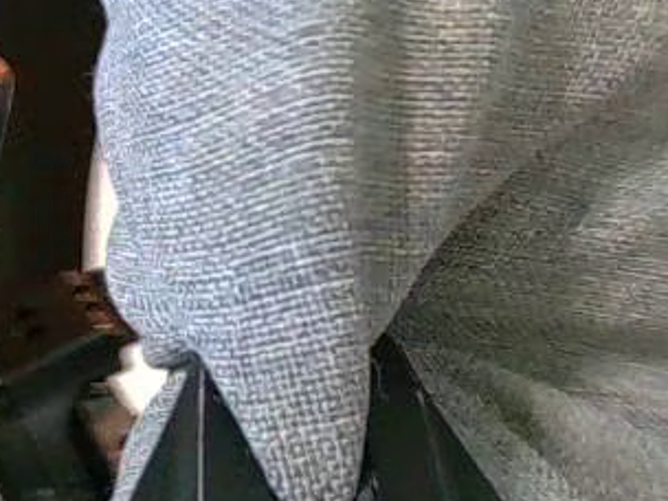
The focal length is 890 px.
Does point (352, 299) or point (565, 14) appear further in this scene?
point (565, 14)

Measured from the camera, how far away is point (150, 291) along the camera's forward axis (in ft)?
0.280

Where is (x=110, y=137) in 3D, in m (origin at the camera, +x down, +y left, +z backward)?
(-0.013, 0.025, -0.097)

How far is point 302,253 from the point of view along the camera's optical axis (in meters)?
0.077

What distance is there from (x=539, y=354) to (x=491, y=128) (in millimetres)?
31

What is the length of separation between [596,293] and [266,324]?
55mm

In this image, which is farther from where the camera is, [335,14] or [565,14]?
[565,14]

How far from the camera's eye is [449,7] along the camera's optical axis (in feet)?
0.281

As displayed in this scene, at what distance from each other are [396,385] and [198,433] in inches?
0.76

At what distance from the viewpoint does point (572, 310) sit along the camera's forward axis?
0.388 feet

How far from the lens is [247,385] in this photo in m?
0.079

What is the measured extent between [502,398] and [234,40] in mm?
53

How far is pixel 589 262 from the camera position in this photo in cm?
11.6

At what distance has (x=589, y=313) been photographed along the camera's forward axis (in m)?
0.119

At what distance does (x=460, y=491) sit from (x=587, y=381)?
0.158 feet

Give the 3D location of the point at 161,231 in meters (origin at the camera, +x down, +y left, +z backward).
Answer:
(-0.002, 0.016, -0.083)

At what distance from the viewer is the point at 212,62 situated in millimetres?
79

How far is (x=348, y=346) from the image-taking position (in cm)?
7.8

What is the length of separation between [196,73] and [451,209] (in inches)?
1.35

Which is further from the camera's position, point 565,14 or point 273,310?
point 565,14

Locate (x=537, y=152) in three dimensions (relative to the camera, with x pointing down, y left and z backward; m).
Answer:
(-0.012, -0.024, -0.110)
